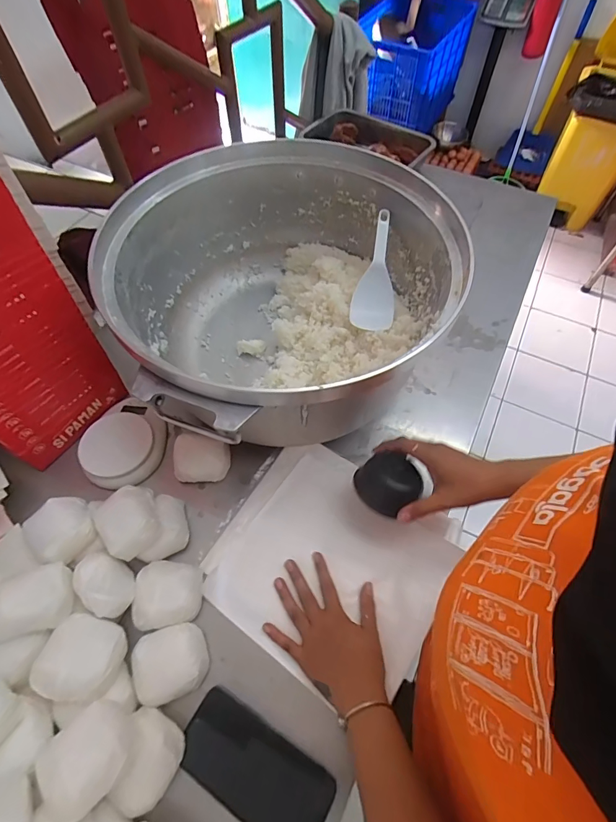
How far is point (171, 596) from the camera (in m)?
0.480
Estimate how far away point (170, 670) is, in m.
0.435
